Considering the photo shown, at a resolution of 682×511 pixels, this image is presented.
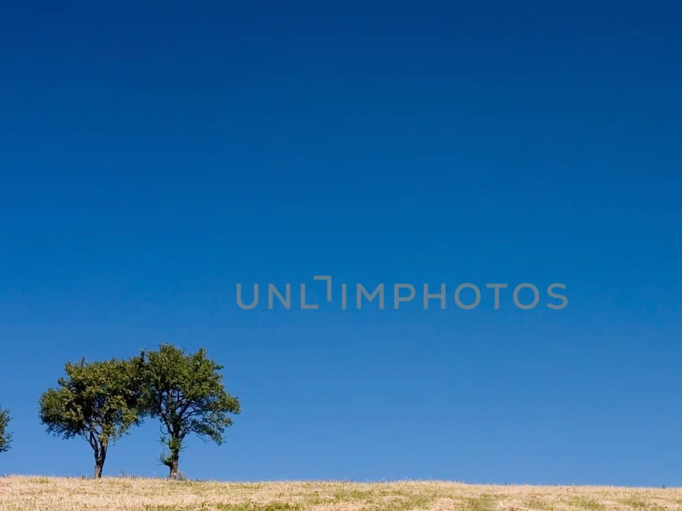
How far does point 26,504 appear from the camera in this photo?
2912 cm

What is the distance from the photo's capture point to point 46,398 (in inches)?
2855

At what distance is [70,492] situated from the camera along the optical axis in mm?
38335

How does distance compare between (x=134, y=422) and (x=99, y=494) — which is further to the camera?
(x=134, y=422)

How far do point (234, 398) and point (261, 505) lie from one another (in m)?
43.8

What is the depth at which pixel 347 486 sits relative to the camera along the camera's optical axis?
144 feet

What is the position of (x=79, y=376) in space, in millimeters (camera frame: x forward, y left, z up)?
(71473, 24882, -11779)

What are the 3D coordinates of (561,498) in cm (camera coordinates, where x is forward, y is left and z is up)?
(3999, -1257, -1393)

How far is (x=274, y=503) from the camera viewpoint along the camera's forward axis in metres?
30.0

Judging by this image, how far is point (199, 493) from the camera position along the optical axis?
125 ft

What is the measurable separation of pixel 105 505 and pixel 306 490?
13040 mm

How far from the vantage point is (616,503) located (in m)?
35.9

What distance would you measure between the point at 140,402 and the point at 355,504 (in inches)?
1794

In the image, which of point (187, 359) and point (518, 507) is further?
point (187, 359)

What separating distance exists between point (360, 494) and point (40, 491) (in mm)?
17048

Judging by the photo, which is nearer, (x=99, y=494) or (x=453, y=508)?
(x=453, y=508)

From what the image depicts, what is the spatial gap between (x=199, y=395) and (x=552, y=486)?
34523 mm

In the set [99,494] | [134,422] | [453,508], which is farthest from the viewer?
[134,422]

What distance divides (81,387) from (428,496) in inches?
1781

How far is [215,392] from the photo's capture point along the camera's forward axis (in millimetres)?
71405

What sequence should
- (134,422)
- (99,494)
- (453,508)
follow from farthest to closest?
(134,422) > (99,494) > (453,508)

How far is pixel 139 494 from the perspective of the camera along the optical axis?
125 feet

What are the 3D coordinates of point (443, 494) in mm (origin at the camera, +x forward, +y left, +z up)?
(40453, -5844, -13705)
